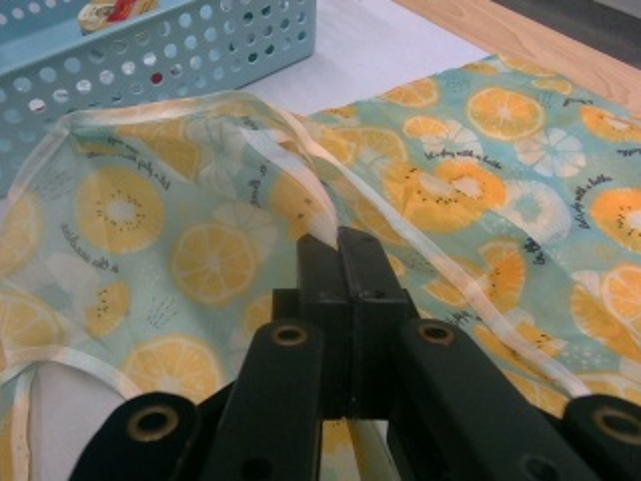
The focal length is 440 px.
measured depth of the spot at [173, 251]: 22.0 centimeters.
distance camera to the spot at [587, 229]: 25.7 centimeters.
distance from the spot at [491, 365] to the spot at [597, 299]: 20.5 centimeters.
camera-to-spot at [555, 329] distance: 22.4 centimeters.
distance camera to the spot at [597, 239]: 25.4 centimeters.
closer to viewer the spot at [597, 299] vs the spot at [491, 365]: The spot at [491, 365].
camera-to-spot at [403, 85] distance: 32.5 centimeters.
